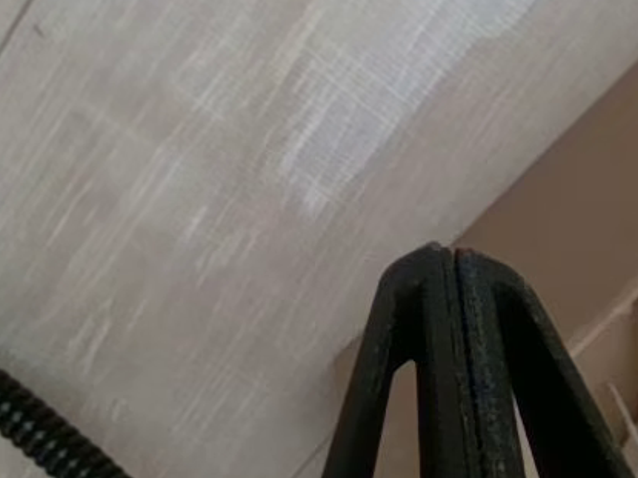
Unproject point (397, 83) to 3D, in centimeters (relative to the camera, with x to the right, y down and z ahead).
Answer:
(3.1, -5.9, 39.3)

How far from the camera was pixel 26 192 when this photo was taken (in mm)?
395

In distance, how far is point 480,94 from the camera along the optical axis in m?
0.40

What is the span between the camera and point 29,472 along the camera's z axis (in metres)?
0.44

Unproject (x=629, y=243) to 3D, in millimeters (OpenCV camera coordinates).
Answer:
(100, 2, 319)

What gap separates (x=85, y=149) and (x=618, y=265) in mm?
205

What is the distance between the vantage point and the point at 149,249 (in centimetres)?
40.8

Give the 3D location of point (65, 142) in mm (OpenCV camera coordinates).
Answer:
(-96, -36, 390)

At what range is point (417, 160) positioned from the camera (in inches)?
15.87

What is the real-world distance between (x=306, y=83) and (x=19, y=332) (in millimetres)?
156

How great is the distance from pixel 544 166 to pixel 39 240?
0.667 ft

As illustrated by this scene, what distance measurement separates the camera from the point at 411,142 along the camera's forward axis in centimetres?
40.1

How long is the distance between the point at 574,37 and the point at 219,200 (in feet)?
0.50

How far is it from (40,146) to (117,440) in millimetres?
132

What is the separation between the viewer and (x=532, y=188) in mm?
394

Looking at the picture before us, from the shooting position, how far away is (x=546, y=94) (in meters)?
0.40

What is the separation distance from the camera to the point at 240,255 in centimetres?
41.1
